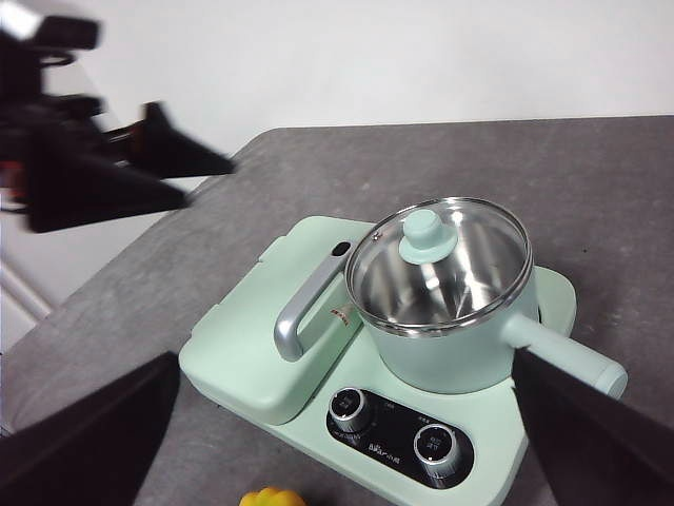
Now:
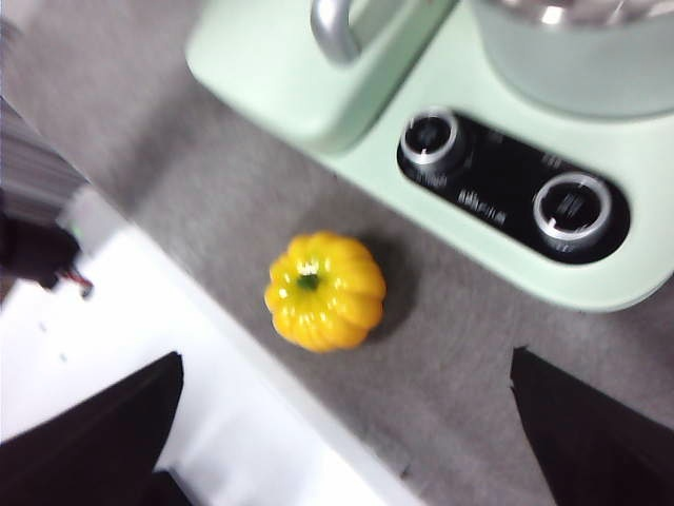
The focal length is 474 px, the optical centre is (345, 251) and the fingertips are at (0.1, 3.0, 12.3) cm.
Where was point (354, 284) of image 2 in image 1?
out of view
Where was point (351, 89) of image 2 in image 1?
[296, 374]
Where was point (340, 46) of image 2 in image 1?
[291, 347]
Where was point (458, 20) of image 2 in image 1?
[364, 336]
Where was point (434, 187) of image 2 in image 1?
[352, 443]
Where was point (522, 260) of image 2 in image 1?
[411, 490]
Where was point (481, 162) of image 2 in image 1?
[381, 422]
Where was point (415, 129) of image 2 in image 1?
[338, 400]
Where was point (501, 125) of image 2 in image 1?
[392, 396]
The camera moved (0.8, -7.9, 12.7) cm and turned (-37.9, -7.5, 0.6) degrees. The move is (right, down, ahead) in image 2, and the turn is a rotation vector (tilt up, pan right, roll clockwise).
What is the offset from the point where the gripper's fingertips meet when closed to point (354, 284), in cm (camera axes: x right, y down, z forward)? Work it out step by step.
Same point in image 1: out of view, so can't triangulate
Depth by eye ≈ 29.6 cm
Right of the camera = (x - centre x) × depth / focal length = (354 - 345) × 29.6 / 474 = 0.6 cm
Down from the camera = (y - centre y) × depth / focal length = (284 - 251) × 29.6 / 474 = 2.1 cm
From the fingertips = (right, down, depth) - fingertips = (0.6, 2.1, 29.6) - (0.1, 3.0, 12.3) = (0.5, -0.9, 17.3) cm
Would the fingertips close on that exact spot? no
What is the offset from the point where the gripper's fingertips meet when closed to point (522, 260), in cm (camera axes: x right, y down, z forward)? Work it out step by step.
Same point in image 1: (411, 490)
Lens distortion: small
Corrected for the turn = (411, 490) rotated by (37.9, 7.5, -0.6) degrees = (470, 158)
Shift in y = 158 - 260 = -102 px
Pixels from centre = 158 - 251 = -93 px
Depth = (focal length × move down - pixels from centre × move ahead) / shift = (474 × (-7.9) - (-93) × 12.7) / (-102) = (-3744.6 - (-1181.1)) / (-102) = -2563.5 / (-102) = 25.1 cm
Right of the camera = (x - centre x) × depth / focal length = (522 - 345) × 25.1 / 474 = 9.4 cm
Down from the camera = (y - centre y) × depth / focal length = (260 - 251) × 25.1 / 474 = 0.5 cm
From the fingertips = (right, down, depth) - fingertips = (9.4, 0.5, 25.1) - (0.1, 3.0, 12.3) = (9.3, -2.5, 12.8) cm
Would the fingertips close on that exact spot? no
